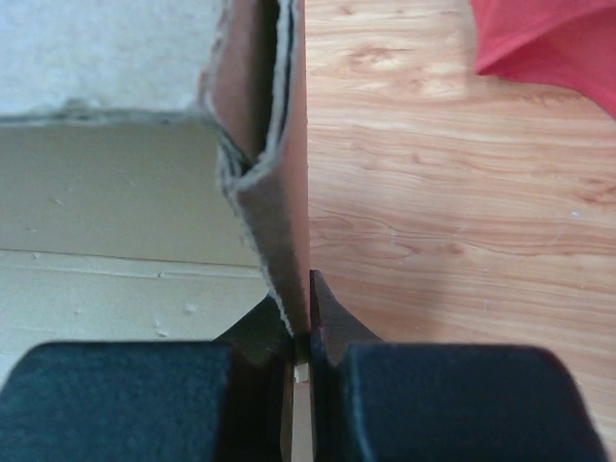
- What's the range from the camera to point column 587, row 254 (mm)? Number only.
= 247
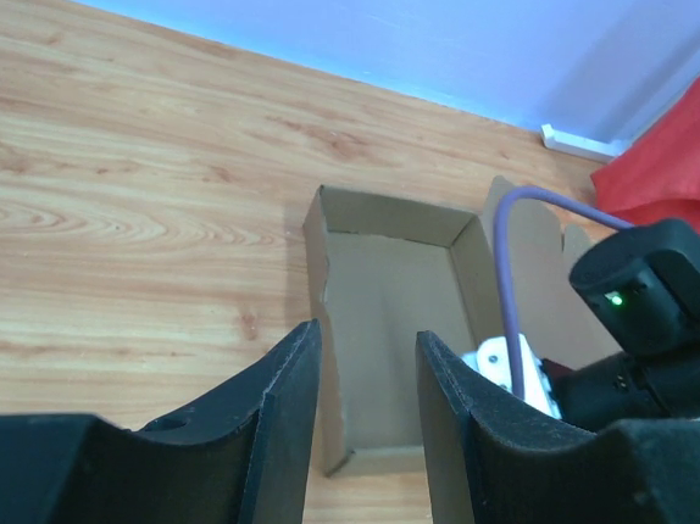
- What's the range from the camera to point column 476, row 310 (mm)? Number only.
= 524
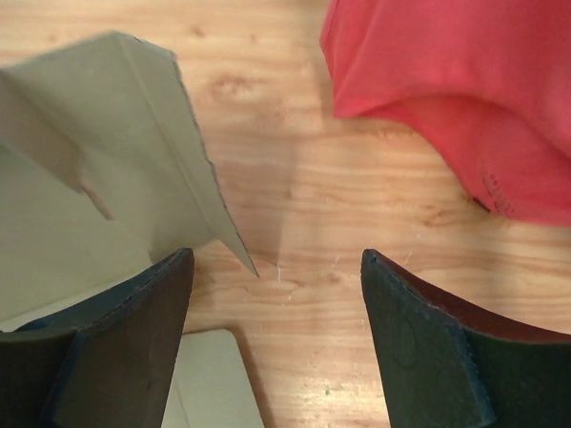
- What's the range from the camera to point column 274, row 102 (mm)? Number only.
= 354
